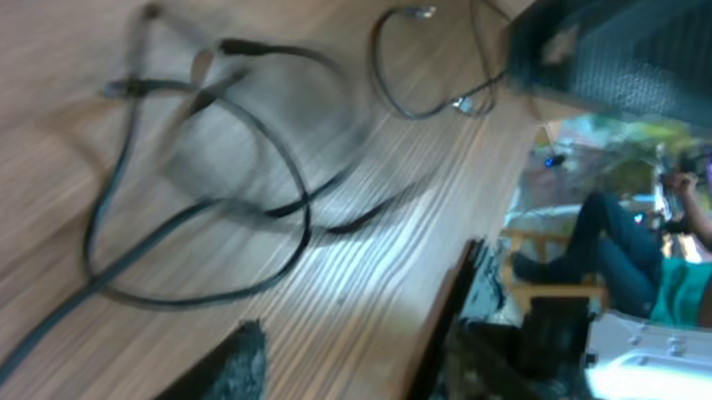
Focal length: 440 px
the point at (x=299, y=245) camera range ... 370 mm
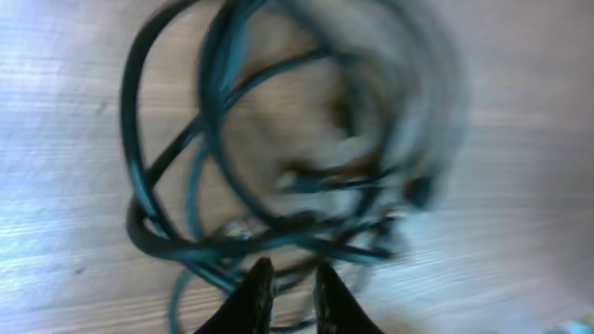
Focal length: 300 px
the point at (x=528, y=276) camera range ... 415 mm
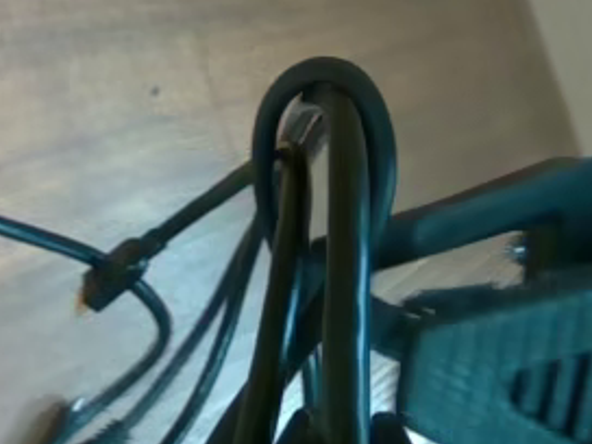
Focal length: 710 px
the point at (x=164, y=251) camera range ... 420 mm
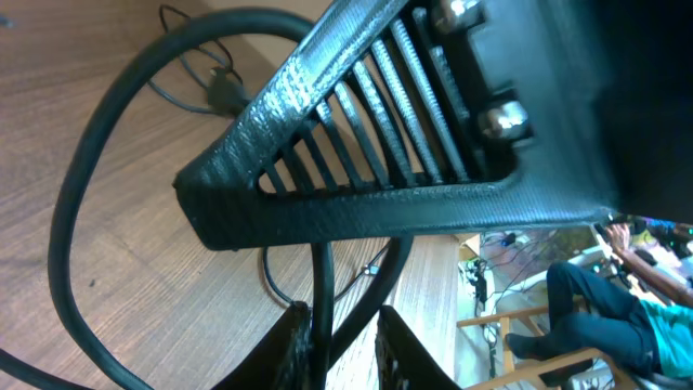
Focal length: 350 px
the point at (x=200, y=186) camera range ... 70 mm
